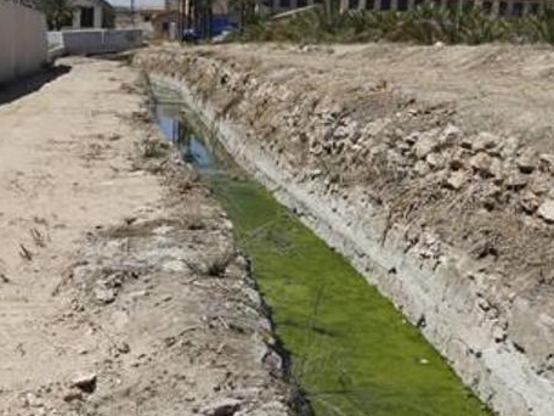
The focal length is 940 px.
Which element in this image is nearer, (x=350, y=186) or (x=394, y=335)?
(x=394, y=335)

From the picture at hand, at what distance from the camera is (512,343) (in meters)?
6.43

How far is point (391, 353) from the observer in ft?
24.2

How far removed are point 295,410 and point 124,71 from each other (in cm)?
3303

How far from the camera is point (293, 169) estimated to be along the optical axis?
1403cm

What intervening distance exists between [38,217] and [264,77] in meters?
12.4

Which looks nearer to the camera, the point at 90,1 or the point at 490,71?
the point at 490,71

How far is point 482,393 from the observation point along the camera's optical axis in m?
6.58

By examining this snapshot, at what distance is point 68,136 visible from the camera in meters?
14.7

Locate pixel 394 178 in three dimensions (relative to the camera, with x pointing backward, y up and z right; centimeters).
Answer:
(-1028, 33, 130)

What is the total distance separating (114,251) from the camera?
24.0 feet

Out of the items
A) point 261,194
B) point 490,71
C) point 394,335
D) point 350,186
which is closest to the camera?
point 394,335

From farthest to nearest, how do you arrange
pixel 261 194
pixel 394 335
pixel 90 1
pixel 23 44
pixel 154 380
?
pixel 90 1, pixel 23 44, pixel 261 194, pixel 394 335, pixel 154 380

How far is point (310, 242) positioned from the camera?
1113cm

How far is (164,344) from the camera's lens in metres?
5.29

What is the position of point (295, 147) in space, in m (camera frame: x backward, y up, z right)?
(-14.51, 0.93, 0.30)

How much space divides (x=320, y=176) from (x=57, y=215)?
4729 mm

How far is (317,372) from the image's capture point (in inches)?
268

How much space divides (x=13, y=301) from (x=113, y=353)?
1.21m

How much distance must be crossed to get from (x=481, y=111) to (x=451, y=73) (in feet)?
28.9

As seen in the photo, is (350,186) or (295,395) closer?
(295,395)

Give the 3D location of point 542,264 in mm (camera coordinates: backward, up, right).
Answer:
(-6665, -411, 1929)

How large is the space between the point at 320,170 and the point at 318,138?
982mm
